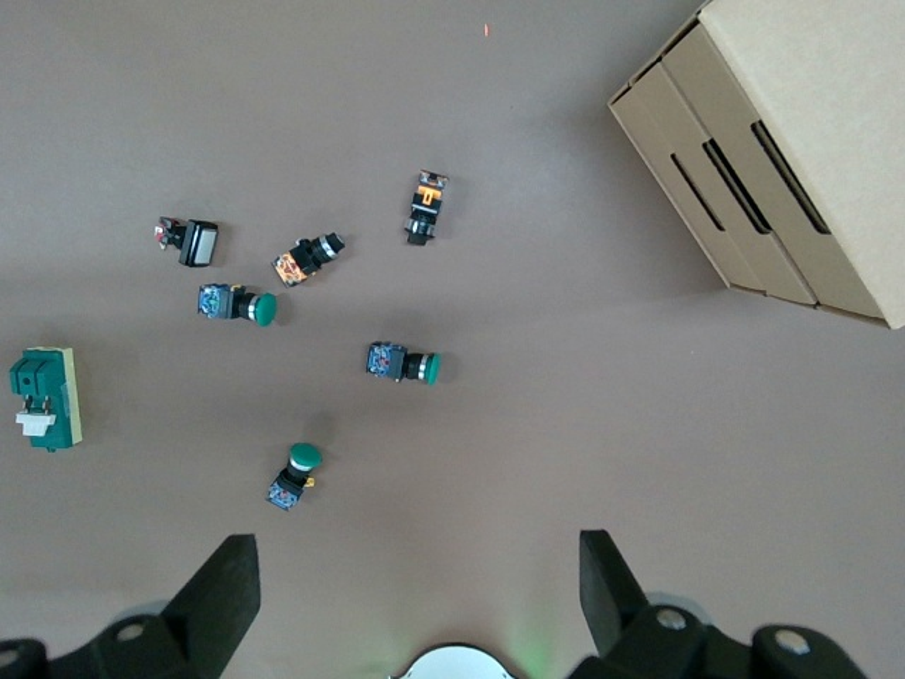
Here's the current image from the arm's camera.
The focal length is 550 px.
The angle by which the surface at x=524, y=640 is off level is 0°.
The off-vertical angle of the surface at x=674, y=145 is 1°.
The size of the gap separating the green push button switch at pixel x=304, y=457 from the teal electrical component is 259 mm.
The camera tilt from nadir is 12°.
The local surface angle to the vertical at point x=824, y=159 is 89°.
